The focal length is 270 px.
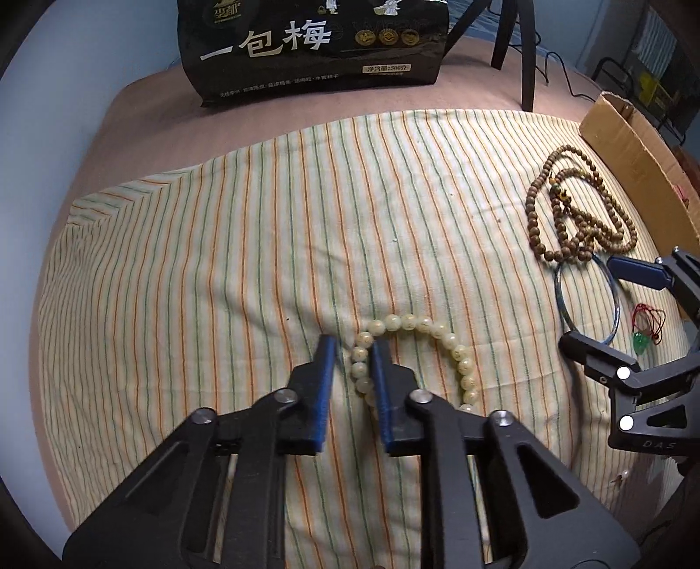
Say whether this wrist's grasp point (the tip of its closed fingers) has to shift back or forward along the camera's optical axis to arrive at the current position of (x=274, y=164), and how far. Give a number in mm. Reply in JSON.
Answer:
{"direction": "forward", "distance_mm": 28}

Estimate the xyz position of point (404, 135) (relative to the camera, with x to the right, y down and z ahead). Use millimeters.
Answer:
(38, -99, 169)

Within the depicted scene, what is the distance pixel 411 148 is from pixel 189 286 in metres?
0.16

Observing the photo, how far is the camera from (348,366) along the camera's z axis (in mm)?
115

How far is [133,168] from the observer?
172 millimetres

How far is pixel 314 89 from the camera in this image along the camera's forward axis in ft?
0.66

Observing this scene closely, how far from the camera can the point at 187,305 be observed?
124mm

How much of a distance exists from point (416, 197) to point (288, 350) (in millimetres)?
108

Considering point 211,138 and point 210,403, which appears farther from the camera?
point 211,138

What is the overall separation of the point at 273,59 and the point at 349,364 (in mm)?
232

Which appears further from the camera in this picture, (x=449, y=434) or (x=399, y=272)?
(x=399, y=272)

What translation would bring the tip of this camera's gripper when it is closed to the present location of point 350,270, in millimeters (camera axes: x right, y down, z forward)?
(0, -38, 1)

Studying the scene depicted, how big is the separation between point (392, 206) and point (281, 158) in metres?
0.08

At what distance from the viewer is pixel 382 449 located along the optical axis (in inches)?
3.97

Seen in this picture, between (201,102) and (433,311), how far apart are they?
11.29 inches

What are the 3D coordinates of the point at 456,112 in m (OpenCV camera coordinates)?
(0.087, -0.135, 0.180)

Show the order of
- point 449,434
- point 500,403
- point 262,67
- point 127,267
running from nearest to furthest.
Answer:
point 449,434 < point 500,403 < point 127,267 < point 262,67

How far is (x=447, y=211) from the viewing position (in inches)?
5.68

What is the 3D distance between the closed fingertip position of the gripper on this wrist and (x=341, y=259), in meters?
0.04

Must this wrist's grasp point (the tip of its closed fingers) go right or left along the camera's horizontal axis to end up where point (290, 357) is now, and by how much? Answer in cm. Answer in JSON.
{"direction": "left", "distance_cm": 2.7}

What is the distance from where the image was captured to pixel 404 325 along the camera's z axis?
12.1cm

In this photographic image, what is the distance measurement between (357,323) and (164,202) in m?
0.15

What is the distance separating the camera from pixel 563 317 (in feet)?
0.39

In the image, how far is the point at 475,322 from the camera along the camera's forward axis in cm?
12.1

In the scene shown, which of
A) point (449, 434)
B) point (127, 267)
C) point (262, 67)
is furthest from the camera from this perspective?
point (262, 67)

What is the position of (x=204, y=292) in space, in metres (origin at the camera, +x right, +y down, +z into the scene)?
(-0.077, 0.009, 0.127)

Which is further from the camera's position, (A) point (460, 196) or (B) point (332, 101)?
(B) point (332, 101)
